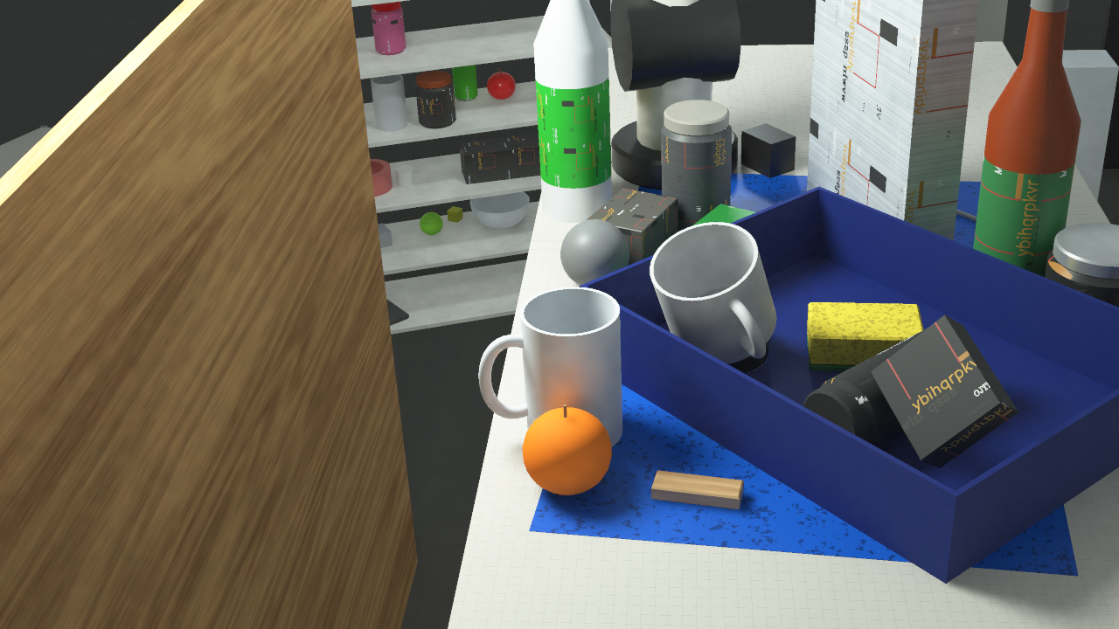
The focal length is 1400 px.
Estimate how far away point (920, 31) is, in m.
1.229
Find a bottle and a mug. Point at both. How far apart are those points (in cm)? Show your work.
Bottle: pixel (1030, 149), depth ≈ 118.4 cm
Mug: pixel (710, 273), depth ≈ 121.3 cm
Offset across the image ≈ 28.6 cm
Depth offset = 121.3 - 118.4 = 2.9 cm
Total distance = √(offset across the image² + depth offset²) = √(28.6² + 2.9²) = 28.7 cm
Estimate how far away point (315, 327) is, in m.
1.800
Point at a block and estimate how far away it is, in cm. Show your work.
Location: (698, 489)
Edge pixels: (653, 484), (742, 495)
Apparent size = √((742 - 653)² + (495 - 484)²) = 90 px
True size ≈ 6.7 cm
Distance = focal length × true size / apparent size = 1400 × 6.7 / 90 = 104.2 cm
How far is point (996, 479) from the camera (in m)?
0.960
